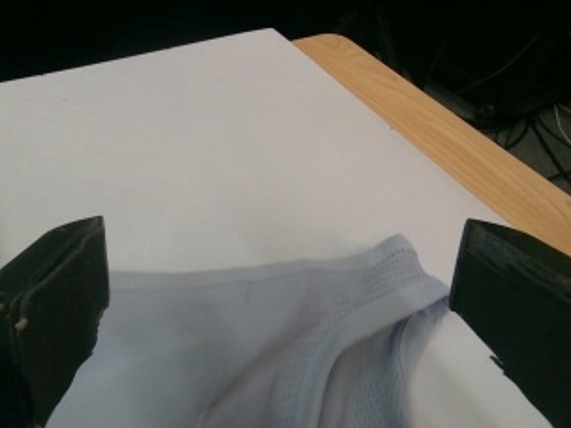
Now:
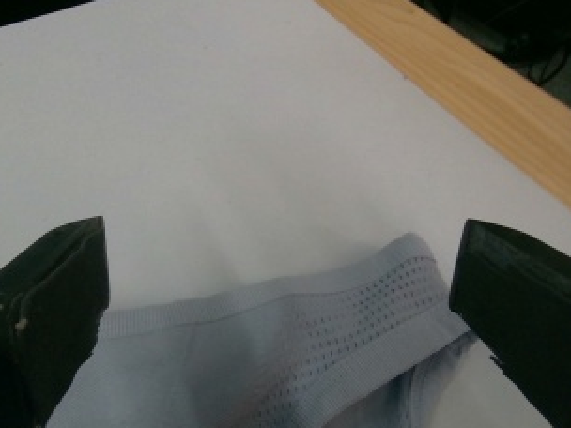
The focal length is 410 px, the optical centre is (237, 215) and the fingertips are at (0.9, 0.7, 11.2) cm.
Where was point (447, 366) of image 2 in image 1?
[427, 331]
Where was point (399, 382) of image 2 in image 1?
[391, 338]
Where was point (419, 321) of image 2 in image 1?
[405, 291]
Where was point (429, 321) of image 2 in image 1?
[412, 292]
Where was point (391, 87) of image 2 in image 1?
[380, 134]
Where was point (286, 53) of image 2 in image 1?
[295, 103]
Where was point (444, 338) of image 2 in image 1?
[424, 302]
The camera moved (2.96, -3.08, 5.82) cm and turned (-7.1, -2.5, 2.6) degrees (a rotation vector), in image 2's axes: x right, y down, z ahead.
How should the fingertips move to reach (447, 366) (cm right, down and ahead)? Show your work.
Match in image 1: (427, 331)
Lens distortion: small
Corrected for the turn = (427, 331) rotated by (7.1, 2.5, -2.6) degrees = (448, 271)
Shift in y = 271 - 366 = -95 px
Pixels from centre = 271 - 215 = 56 px
Depth = (focal length × move down - pixels from centre × move ahead) / shift = (410 × (-3.08) - 56 × 5.82) / (-95) = (-1262.8 - 325.92) / (-95) = -1588.72 / (-95) = 16.7 cm
Right of the camera = (x - centre x) × depth / focal length = (447 - 237) × 16.7 / 410 = 8.6 cm
Down from the camera = (y - centre y) × depth / focal length = (366 - 215) × 16.7 / 410 = 6.2 cm
From the fingertips = (right, down, depth) - fingertips = (8.6, 6.2, 16.7) - (0.9, 0.7, 11.2) = (7.7, 5.5, 5.5) cm
Between the fingers? no
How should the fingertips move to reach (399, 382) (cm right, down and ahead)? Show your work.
Match in image 1: (391, 338)
Lens distortion: small
Corrected for the turn = (391, 338) rotated by (7.1, 2.5, -2.6) degrees = (411, 279)
Shift in y = 279 - 382 = -103 px
Pixels from centre = 279 - 215 = 64 px
Depth = (focal length × move down - pixels from centre × move ahead) / shift = (410 × (-3.08) - 64 × 5.82) / (-103) = (-1262.8 - 372.48) / (-103) = -1635.28 / (-103) = 15.9 cm
Right of the camera = (x - centre x) × depth / focal length = (399 - 237) × 15.9 / 410 = 6.3 cm
Down from the camera = (y - centre y) × depth / focal length = (382 - 215) × 15.9 / 410 = 6.5 cm
From the fingertips = (right, down, depth) - fingertips = (6.3, 6.5, 15.9) - (0.9, 0.7, 11.2) = (5.4, 5.8, 4.7) cm
Between the fingers? no
